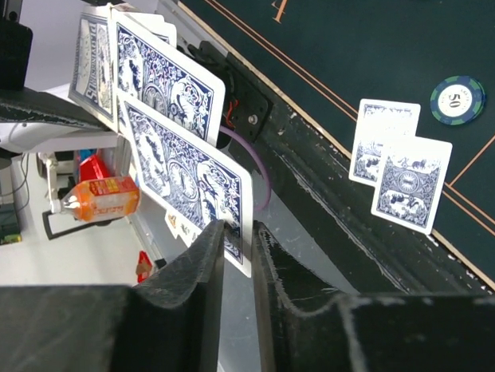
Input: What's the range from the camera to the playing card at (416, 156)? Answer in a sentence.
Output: I'd estimate 325 mm.
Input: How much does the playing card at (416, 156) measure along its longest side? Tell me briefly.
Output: Estimated 87 mm.
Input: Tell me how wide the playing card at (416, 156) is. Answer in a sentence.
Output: It's about 59 mm across.
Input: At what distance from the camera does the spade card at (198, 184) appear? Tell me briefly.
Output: Depth: 146 mm.
